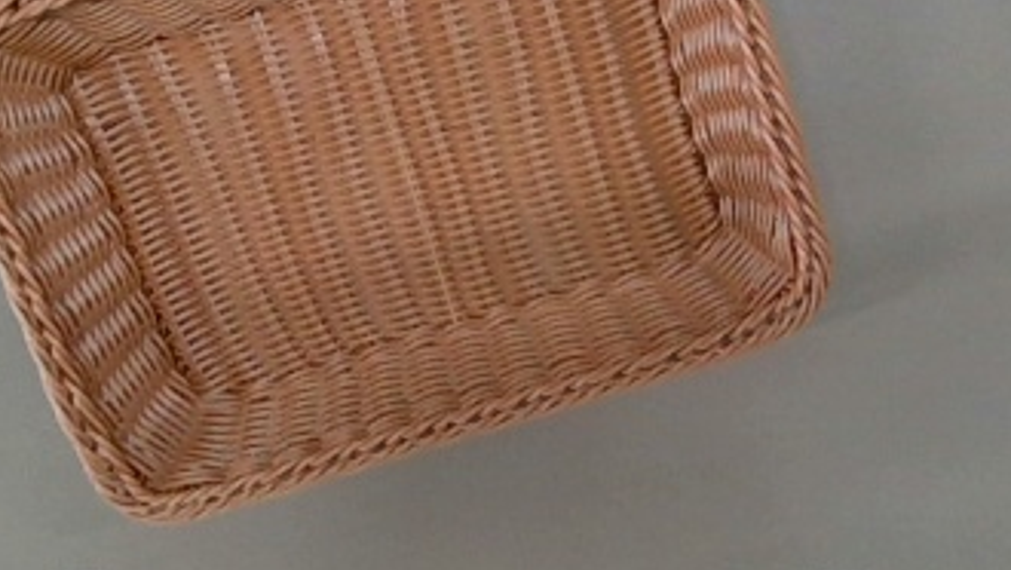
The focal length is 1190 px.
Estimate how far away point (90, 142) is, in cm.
55.1
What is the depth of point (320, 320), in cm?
57.1
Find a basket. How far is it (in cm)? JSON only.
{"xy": [353, 173], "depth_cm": 56.1}
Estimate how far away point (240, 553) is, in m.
0.590
